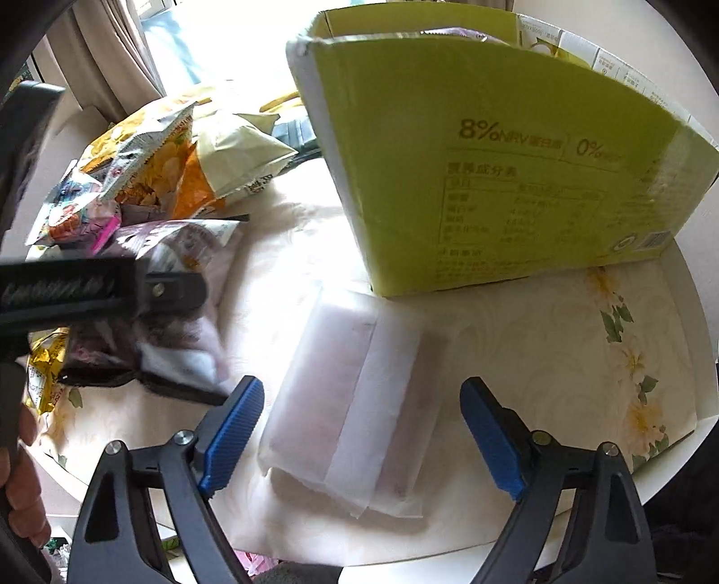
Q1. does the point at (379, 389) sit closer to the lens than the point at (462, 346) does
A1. Yes.

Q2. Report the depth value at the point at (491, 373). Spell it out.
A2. One hundred twenty-three millimetres.

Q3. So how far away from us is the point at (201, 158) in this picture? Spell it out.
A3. One hundred fifty-three millimetres.

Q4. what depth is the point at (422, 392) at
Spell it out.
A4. Ninety-eight millimetres.

